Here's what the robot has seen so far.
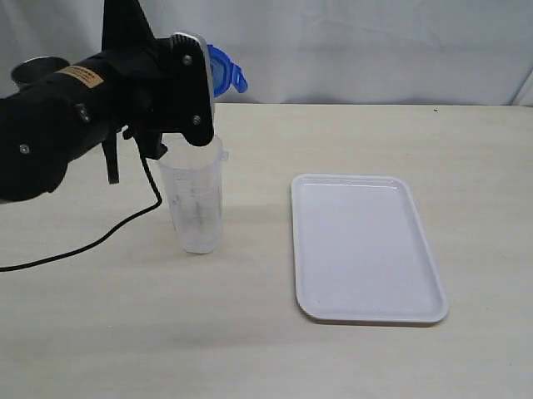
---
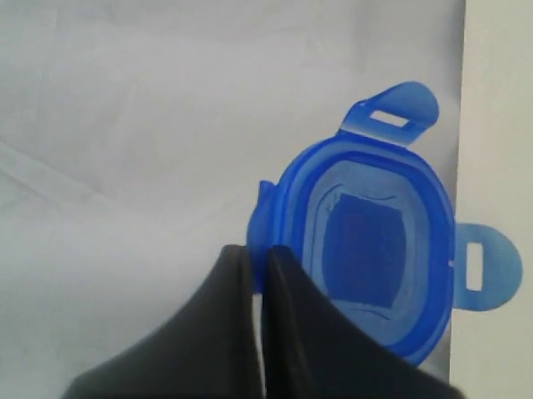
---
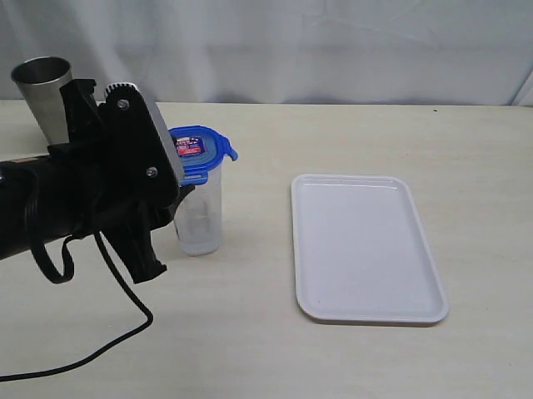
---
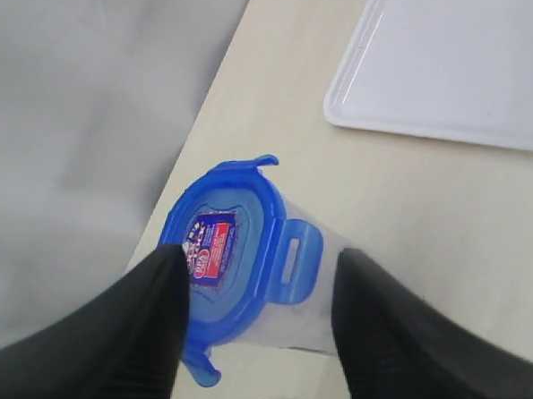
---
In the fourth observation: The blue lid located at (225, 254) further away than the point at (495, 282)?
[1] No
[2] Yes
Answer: 1
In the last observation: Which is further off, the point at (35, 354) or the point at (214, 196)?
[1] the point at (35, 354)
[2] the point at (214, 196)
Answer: 2
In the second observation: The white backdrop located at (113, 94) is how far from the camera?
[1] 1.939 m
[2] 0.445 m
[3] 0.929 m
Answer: 2
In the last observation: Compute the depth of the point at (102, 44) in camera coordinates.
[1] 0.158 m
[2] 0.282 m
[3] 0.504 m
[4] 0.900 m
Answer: 3
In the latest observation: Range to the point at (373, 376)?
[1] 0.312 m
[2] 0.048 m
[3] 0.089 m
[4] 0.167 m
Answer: 3
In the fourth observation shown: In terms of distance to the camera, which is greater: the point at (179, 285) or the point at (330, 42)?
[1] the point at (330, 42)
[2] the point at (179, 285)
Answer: 1
